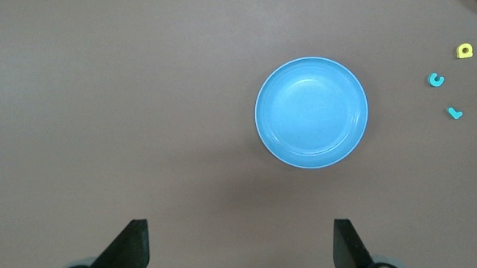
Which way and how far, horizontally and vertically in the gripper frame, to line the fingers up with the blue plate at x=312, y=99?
10.0 centimetres to the right; 4.0 centimetres up
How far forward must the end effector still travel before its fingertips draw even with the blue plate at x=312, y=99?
40.6 centimetres
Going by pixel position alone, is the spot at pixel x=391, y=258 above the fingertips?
no
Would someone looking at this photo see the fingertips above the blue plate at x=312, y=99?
no
